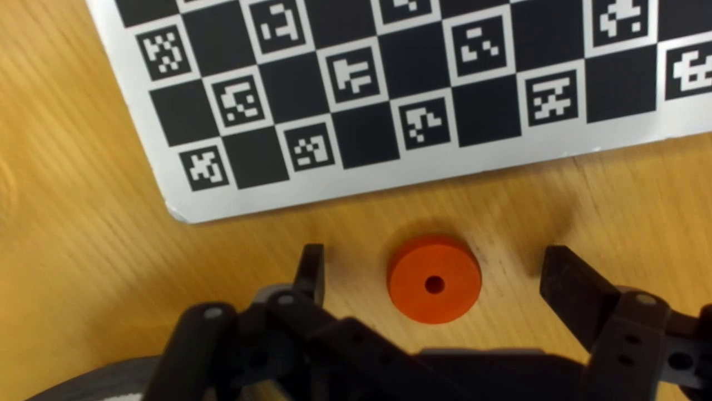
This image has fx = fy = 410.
Query: Find which of the surface at column 447, row 368 and the surface at column 554, row 98 lies farther from the camera.
Result: The surface at column 554, row 98.
Query: Where along the depth axis is the surface at column 359, row 219, counting from the camera (centimeters)?
Result: 16.1 cm.
Query: Work out how far the surface at column 554, row 98 is from the surface at column 359, row 219. I need it in centimeters.
Result: 8.0 cm.
